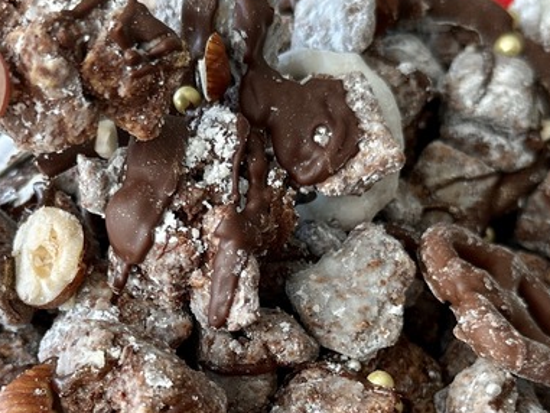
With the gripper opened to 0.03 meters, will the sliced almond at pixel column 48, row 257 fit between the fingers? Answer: Yes.
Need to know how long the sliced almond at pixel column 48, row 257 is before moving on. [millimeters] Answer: 17 millimeters.
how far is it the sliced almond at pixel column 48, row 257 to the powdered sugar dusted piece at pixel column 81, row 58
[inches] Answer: 1.6 inches.
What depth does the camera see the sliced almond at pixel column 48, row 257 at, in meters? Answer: 0.233 meters.
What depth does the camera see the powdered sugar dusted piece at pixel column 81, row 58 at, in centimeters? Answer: 21.0 centimeters.
